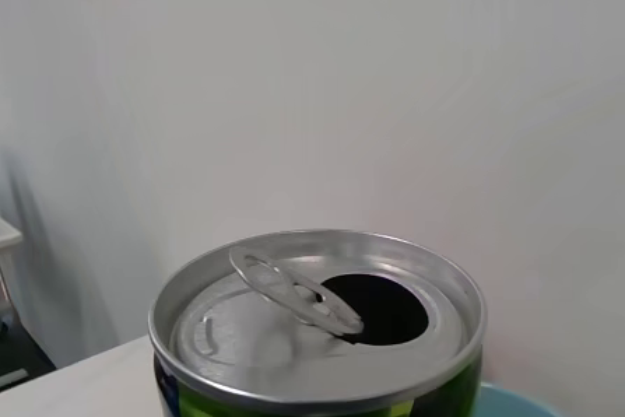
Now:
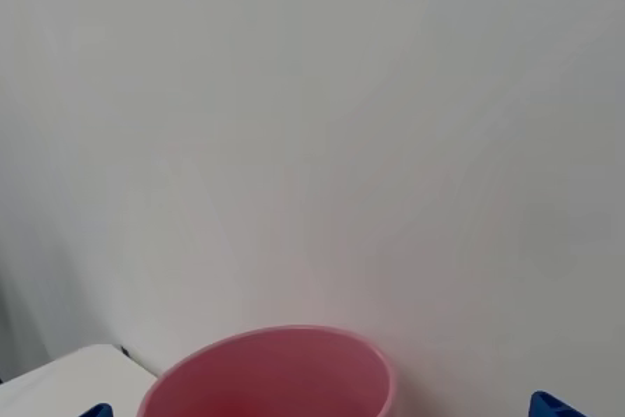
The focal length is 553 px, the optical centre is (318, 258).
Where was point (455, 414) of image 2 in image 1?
[491, 358]
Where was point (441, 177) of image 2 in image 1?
[486, 178]
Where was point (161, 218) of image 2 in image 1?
[252, 213]
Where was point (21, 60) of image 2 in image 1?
[132, 83]
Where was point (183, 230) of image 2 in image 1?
[272, 222]
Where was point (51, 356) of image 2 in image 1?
[122, 341]
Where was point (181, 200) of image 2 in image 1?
[272, 198]
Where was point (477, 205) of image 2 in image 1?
[512, 198]
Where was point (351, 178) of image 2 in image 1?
[419, 179]
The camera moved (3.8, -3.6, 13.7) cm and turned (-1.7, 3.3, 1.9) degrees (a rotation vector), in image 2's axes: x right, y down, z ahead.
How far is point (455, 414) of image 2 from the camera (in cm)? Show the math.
Same point in image 1: (491, 358)
Lens distortion: small
With the camera's turn undone = (491, 358) rotated by (1.7, -3.3, -1.9) degrees = (459, 335)
Parallax in y = 335 - 414 = -79 px
Pixels from centre = 335 - 258 = 77 px
Depth = (focal length * move down - pixels from centre * move ahead) / parallax = (553 * (-3.6) - 77 * 13.7) / (-79) = (-1990.8 - 1054.9) / (-79) = -3045.7 / (-79) = 38.6 cm
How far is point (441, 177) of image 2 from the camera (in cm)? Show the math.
Same point in image 1: (486, 178)
Lens distortion: small
With the camera's turn undone = (486, 178) rotated by (1.7, -3.3, -1.9) degrees = (450, 158)
Parallax in y = 158 - 177 = -19 px
Pixels from centre = 158 - 258 = -100 px
Depth = (focal length * move down - pixels from centre * move ahead) / parallax = (553 * (-3.6) - (-100) * 13.7) / (-19) = (-1990.8 - (-1370)) / (-19) = -620.8 / (-19) = 32.7 cm
